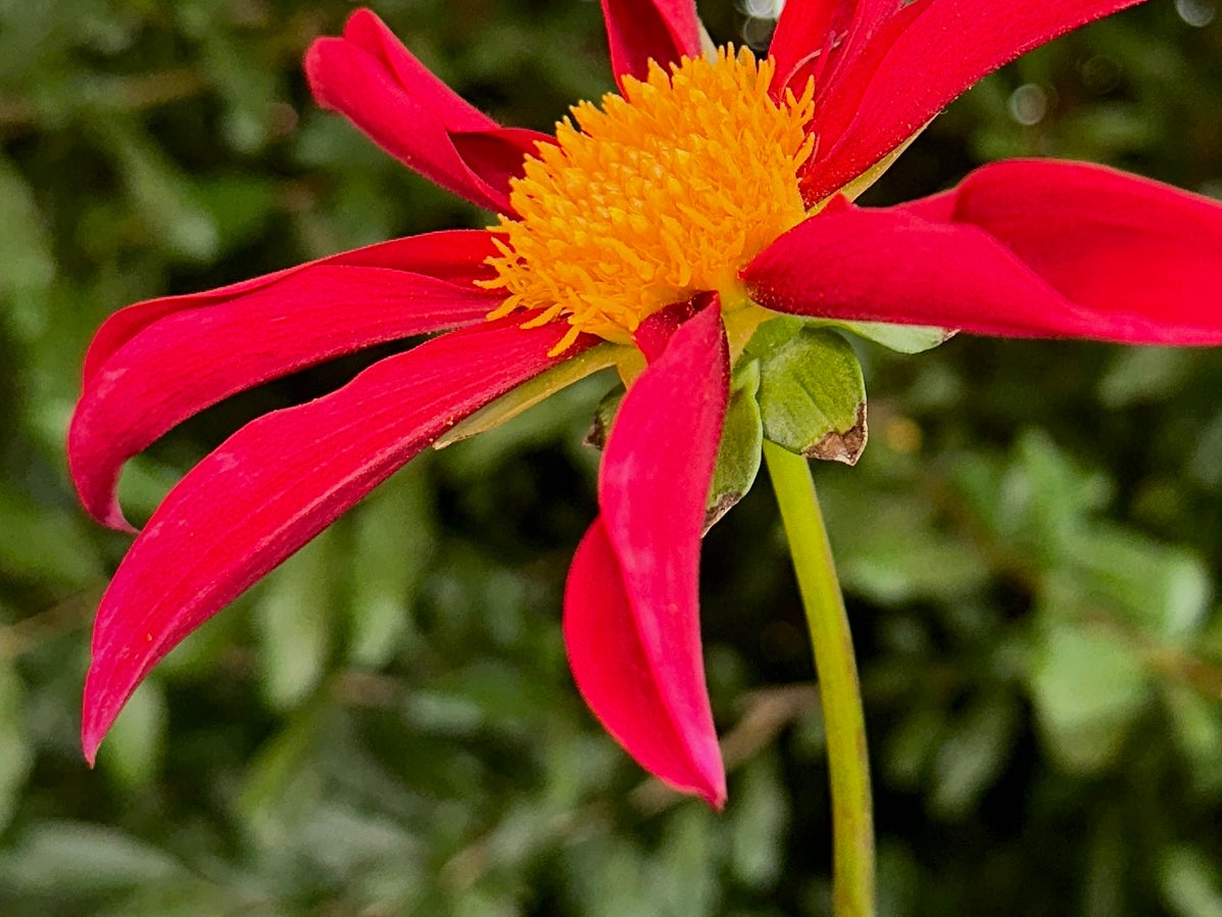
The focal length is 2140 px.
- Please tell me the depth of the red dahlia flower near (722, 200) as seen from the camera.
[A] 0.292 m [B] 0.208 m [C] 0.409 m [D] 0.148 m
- D
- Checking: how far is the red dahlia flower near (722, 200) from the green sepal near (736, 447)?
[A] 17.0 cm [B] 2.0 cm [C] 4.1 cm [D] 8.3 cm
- B
